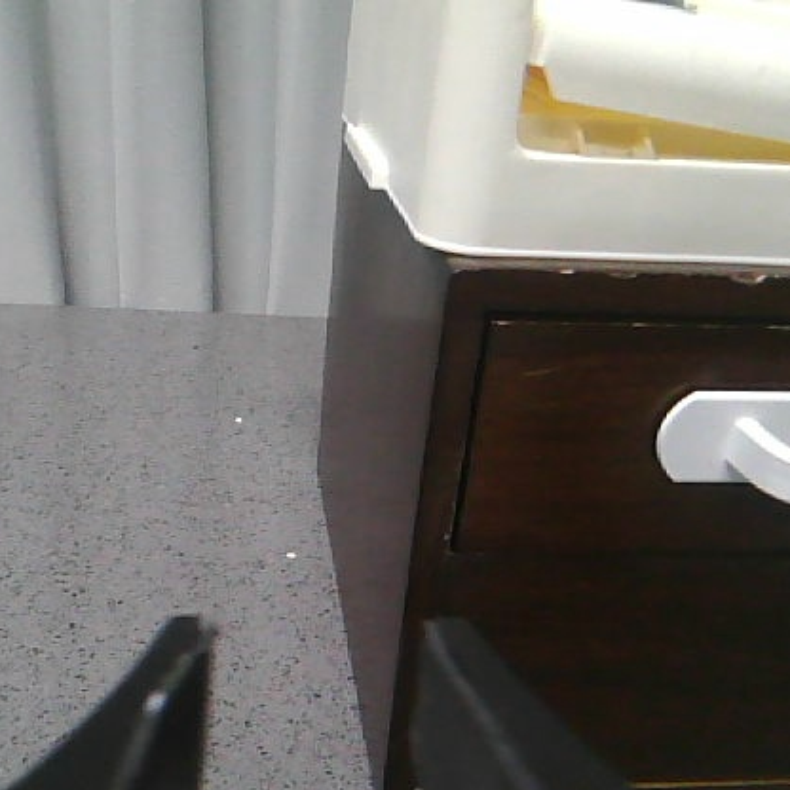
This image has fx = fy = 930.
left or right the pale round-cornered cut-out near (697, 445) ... right
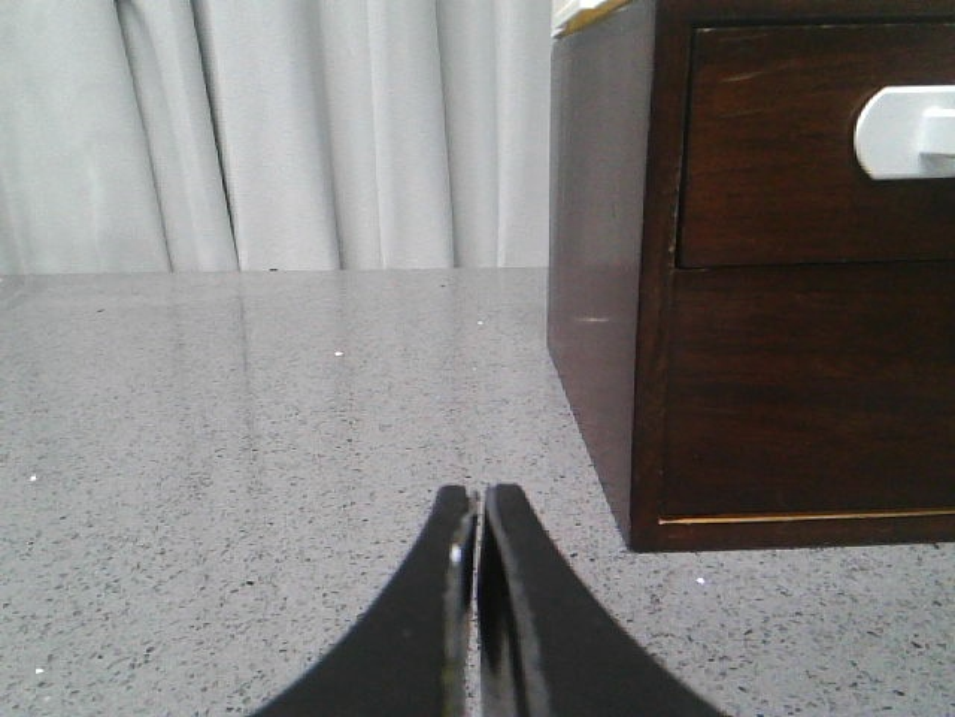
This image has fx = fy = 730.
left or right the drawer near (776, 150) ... right
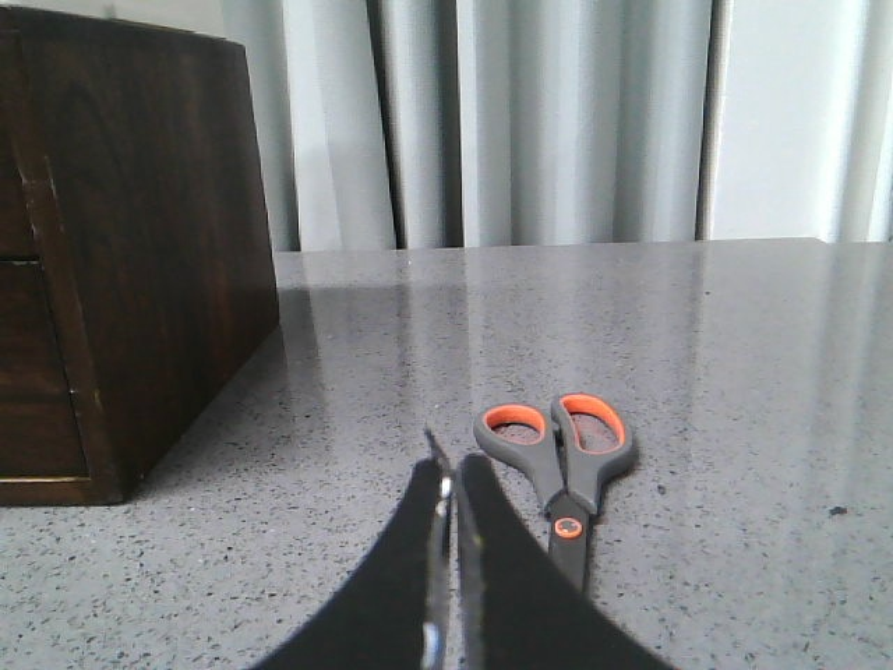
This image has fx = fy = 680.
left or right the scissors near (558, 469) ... right
